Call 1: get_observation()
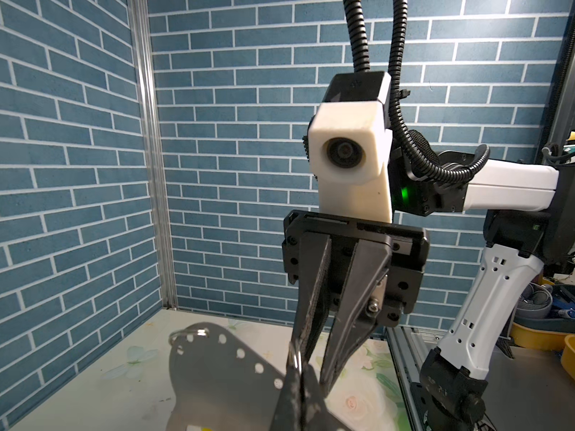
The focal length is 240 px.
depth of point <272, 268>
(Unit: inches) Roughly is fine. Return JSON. {"estimate_in": 30}
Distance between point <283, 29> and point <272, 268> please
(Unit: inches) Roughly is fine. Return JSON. {"estimate_in": 24}
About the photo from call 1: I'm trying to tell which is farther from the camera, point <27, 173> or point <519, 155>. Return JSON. {"estimate": "point <519, 155>"}
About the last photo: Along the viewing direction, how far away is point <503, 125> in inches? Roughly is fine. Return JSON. {"estimate_in": 22}
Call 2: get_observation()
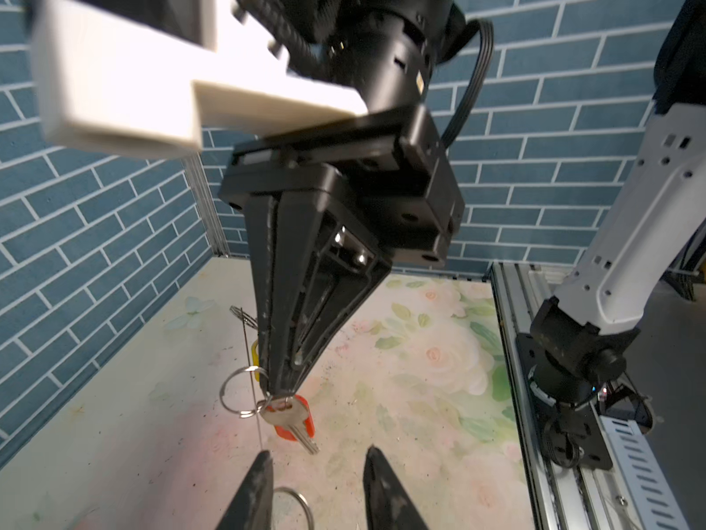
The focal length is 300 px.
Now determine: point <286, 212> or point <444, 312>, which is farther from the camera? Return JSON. {"estimate": "point <444, 312>"}
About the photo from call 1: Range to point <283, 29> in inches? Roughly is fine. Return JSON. {"estimate_in": 25}
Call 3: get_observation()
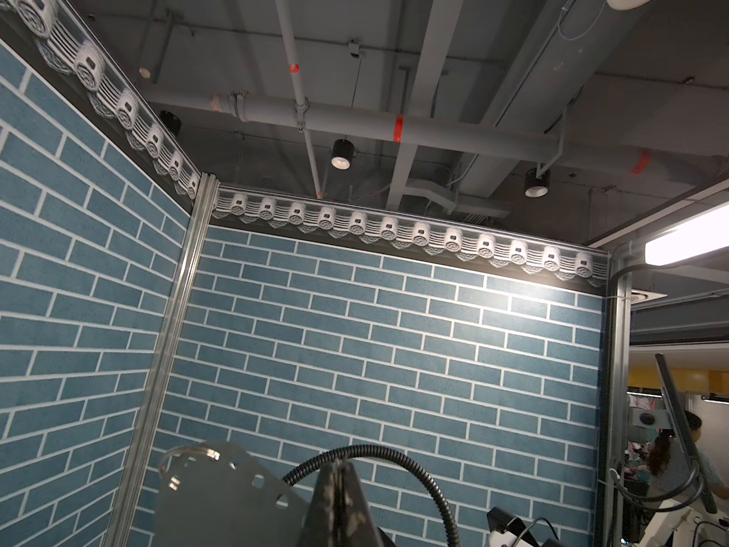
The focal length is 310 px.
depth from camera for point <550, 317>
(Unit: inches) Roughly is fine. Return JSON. {"estimate_in": 30}
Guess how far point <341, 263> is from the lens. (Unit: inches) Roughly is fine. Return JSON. {"estimate_in": 30}
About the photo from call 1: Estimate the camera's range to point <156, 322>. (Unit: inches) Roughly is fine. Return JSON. {"estimate_in": 29}
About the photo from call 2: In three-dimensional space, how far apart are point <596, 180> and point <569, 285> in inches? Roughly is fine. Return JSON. {"estimate_in": 13}
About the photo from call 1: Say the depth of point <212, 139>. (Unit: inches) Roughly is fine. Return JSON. {"estimate_in": 29}
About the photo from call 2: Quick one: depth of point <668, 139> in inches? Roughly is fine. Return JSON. {"estimate_in": 12}
